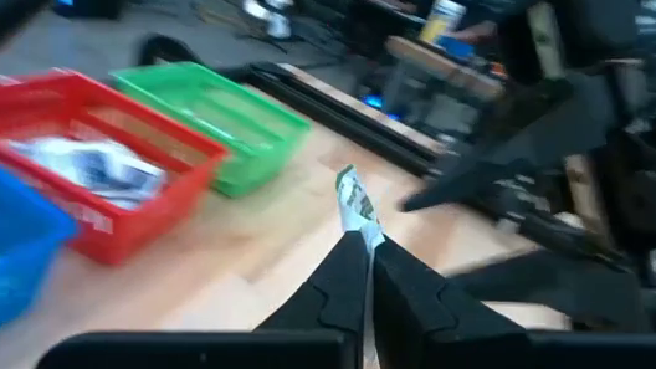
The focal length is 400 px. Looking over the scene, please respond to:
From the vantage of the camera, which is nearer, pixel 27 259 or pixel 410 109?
pixel 27 259

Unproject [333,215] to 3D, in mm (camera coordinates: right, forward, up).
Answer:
(6, 392, -30)

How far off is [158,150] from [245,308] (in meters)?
0.15

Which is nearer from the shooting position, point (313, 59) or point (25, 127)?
point (25, 127)

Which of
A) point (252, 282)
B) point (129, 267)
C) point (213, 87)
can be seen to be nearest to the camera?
point (129, 267)

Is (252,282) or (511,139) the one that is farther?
(252,282)

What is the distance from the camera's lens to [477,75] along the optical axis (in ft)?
5.40

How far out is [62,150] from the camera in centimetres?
28.9

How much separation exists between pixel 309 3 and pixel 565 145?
4.26m

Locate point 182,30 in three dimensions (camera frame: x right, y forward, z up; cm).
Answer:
(-133.8, 367.2, 141.3)

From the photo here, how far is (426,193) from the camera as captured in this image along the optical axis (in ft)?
0.53

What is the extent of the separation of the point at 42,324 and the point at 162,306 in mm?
59

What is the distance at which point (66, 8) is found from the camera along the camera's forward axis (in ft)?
9.64

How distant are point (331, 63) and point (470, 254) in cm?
382.6

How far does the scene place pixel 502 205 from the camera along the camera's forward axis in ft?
1.66

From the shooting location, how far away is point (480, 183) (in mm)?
160

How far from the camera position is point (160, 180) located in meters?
0.31

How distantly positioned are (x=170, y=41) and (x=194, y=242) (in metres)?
0.33

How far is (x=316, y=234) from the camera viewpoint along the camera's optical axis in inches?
14.04

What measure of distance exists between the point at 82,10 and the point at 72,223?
357.2 centimetres

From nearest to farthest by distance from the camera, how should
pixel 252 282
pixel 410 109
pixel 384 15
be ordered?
pixel 252 282 < pixel 410 109 < pixel 384 15

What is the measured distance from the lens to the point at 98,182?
11.19 inches

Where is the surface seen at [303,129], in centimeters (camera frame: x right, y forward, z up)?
(-2.4, 39.4, 5.3)
